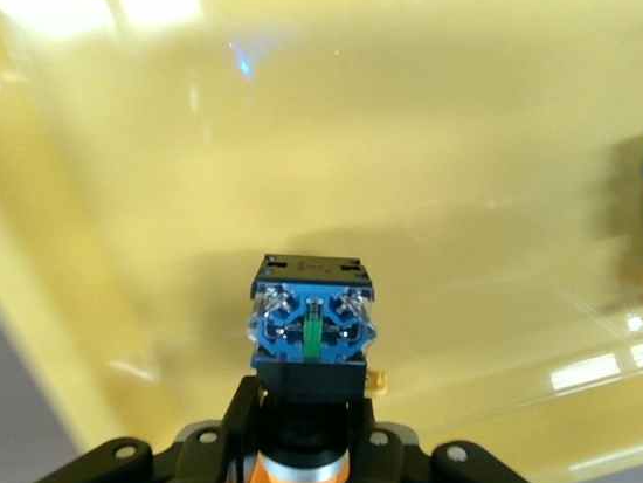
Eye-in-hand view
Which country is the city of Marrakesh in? Morocco
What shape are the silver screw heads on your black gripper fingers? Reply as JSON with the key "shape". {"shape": "round"}
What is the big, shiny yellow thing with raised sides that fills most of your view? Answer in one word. Bin
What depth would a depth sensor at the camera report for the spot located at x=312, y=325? 13.4 centimeters
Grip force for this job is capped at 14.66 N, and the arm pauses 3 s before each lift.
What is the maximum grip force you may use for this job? The maximum grip force is 14.66 N.
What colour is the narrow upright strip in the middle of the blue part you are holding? Green
